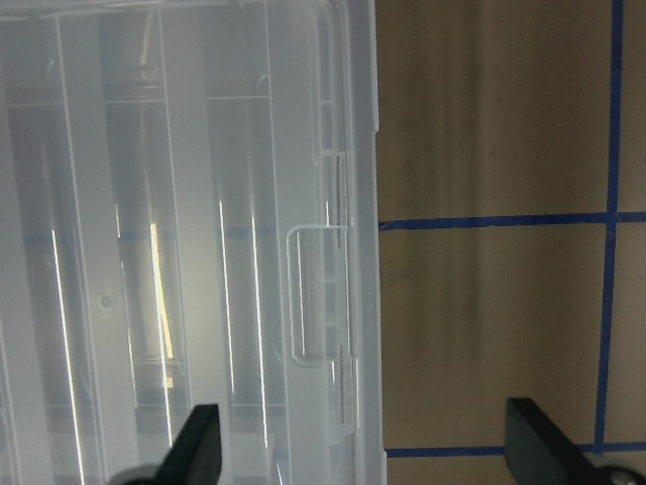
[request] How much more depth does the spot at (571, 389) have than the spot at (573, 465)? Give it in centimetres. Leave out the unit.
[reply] 36.6
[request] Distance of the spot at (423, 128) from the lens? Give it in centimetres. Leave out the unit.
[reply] 44.2
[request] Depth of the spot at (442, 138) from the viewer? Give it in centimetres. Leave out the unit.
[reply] 44.4
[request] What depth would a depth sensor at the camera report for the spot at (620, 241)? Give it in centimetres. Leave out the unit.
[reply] 45.3
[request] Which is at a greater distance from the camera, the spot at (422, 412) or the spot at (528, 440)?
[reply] spot at (422, 412)
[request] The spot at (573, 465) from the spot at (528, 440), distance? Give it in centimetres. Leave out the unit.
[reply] 1.9
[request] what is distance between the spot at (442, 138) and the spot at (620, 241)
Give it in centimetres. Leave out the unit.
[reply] 20.0
